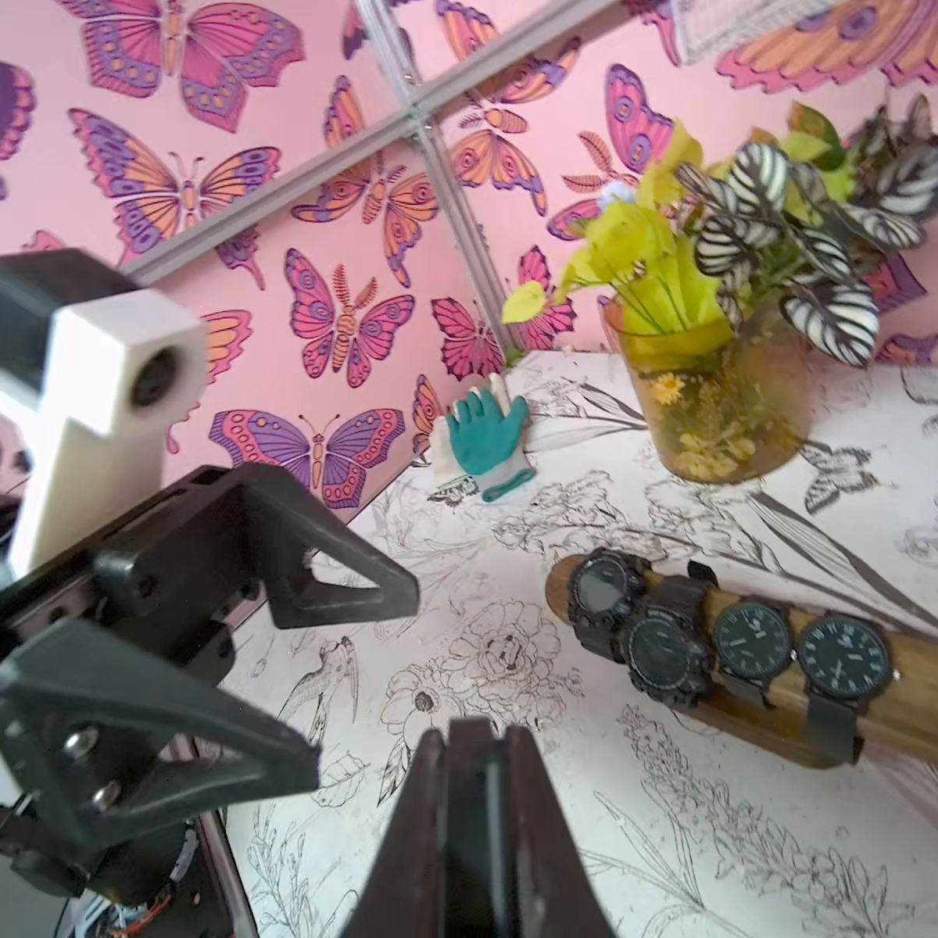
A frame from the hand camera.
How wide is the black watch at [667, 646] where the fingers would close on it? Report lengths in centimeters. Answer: ~5.0 cm
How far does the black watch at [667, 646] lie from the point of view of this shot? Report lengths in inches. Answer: ~12.2 in
